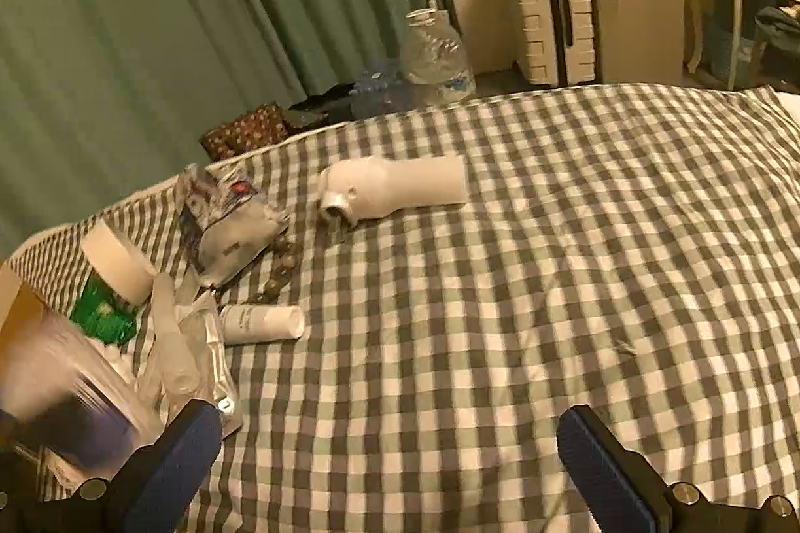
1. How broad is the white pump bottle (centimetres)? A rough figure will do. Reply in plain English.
4cm, roughly.
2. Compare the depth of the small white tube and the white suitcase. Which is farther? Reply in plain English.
the white suitcase
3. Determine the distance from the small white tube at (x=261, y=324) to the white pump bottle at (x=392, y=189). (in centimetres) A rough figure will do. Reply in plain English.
12cm or so.
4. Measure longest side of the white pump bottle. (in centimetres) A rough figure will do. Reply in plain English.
10cm.
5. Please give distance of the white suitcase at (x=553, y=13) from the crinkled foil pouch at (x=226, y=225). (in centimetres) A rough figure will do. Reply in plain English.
Roughly 141cm in a straight line.
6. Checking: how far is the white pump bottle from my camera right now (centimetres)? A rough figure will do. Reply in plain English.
Around 25cm.
